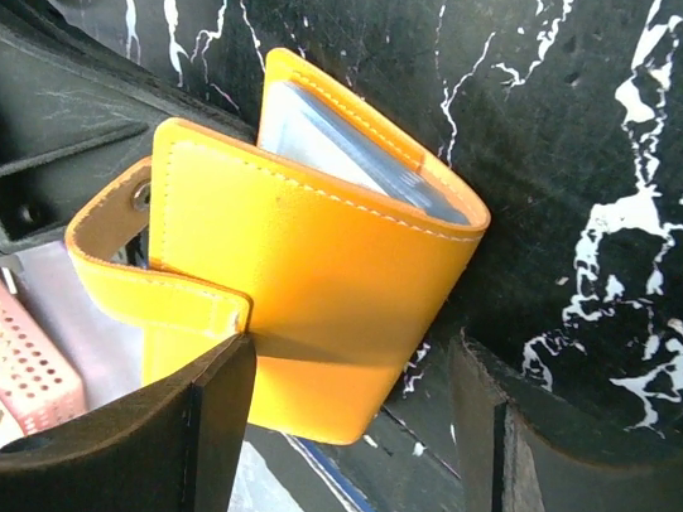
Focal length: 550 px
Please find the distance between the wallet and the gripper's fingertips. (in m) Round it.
I'd put it at 0.03 meters.
